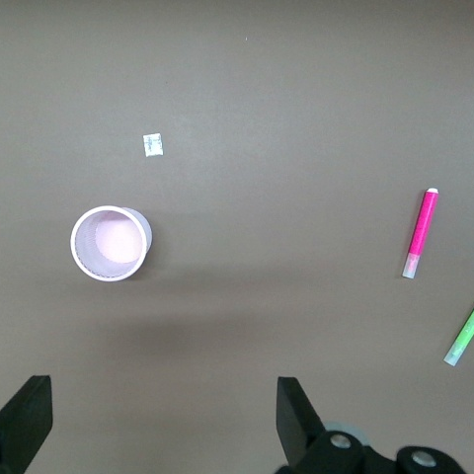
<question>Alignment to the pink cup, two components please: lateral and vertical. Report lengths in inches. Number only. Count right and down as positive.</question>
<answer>-3.8, -1.1</answer>
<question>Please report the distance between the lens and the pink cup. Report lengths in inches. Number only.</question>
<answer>20.4</answer>
